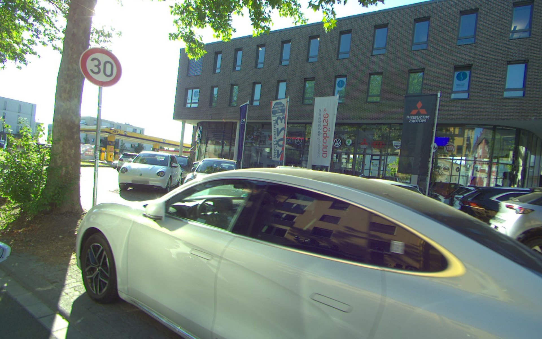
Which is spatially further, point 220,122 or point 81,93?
point 220,122

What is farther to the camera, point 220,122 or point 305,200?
point 220,122

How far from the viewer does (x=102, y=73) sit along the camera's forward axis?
452 centimetres

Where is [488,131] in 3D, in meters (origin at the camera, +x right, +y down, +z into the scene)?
(14.62, -2.94, 18.86)

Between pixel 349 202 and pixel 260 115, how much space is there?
75.3ft

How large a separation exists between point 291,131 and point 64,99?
23.7 meters

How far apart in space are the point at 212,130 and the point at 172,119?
17.2 feet

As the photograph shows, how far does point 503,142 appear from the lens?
20681 mm

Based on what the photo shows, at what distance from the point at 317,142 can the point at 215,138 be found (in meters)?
13.5

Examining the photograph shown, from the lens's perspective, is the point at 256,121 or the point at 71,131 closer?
the point at 71,131

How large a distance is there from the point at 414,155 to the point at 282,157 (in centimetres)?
786

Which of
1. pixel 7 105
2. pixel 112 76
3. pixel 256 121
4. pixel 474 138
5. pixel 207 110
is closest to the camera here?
pixel 112 76

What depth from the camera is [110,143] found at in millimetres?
47381

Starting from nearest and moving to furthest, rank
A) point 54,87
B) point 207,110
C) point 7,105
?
point 54,87 < point 207,110 < point 7,105

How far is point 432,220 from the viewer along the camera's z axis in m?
1.52

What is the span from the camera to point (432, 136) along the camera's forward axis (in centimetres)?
1387

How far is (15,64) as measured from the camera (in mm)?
16169

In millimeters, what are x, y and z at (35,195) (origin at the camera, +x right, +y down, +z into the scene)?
(-3841, 288, 4511)

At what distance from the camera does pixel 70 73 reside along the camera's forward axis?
493 cm

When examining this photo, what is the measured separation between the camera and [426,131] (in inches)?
546

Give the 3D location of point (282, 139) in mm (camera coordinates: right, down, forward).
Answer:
(686, -2364, 18458)

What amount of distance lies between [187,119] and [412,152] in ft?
71.9

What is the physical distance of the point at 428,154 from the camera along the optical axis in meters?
13.9
